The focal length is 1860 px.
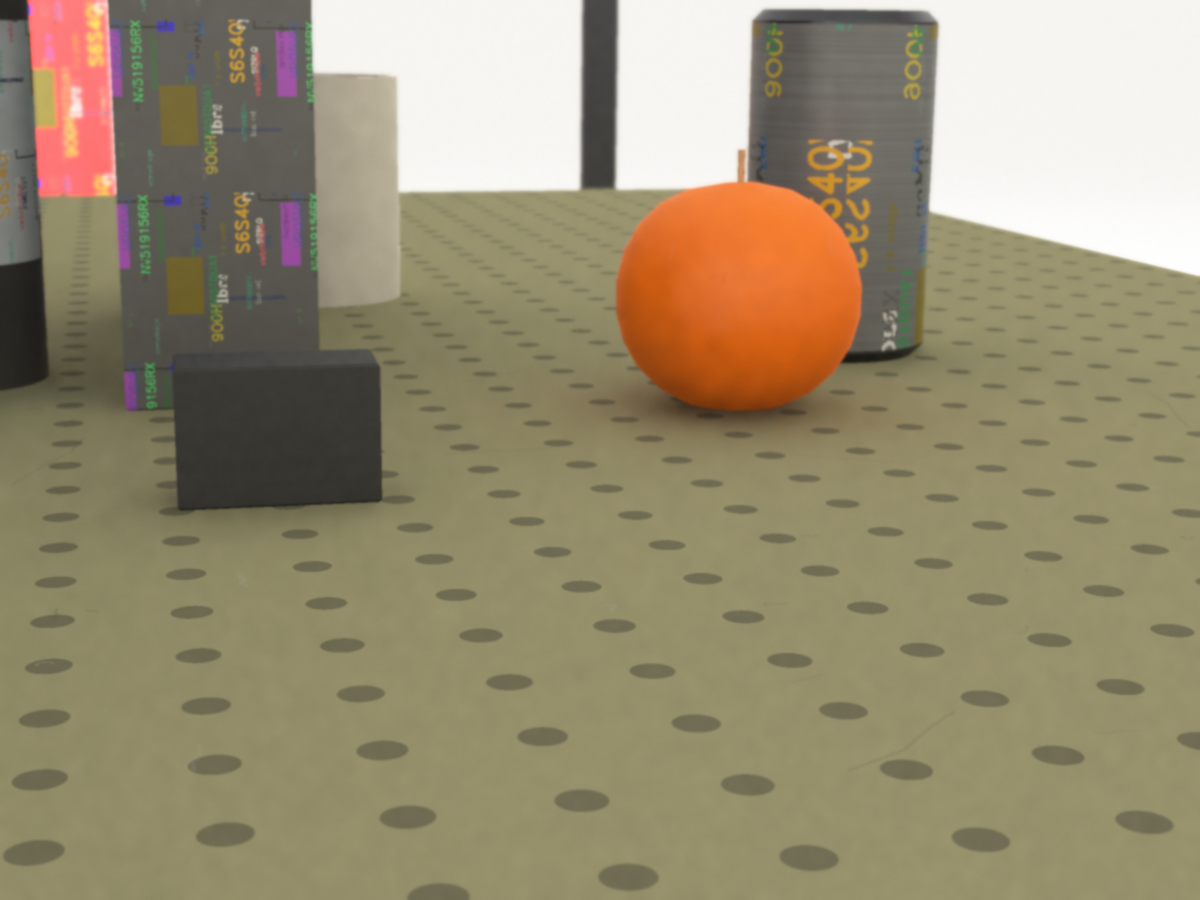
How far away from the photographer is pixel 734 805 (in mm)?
286

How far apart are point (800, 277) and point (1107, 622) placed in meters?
0.190

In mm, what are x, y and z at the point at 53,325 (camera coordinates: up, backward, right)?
(48, -719, -211)

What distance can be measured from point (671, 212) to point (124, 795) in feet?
1.016

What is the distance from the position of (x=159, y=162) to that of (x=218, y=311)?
0.047 metres

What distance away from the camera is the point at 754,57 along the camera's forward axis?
65.7 cm

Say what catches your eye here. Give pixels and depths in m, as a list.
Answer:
- block (277,428): 0.452 m

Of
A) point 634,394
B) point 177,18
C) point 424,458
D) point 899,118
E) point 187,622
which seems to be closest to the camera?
point 187,622

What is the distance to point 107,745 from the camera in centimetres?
30.6

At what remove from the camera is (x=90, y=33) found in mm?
2989

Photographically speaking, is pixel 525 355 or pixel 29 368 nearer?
pixel 29 368

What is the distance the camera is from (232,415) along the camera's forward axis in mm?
449

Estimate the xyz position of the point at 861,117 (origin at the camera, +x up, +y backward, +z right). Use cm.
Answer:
(11.4, -63.6, 8.9)

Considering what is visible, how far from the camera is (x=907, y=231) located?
0.652 m

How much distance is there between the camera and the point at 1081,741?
12.33 inches

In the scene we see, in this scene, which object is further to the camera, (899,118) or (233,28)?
(899,118)

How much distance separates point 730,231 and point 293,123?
13.5 centimetres

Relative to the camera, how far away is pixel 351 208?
768mm
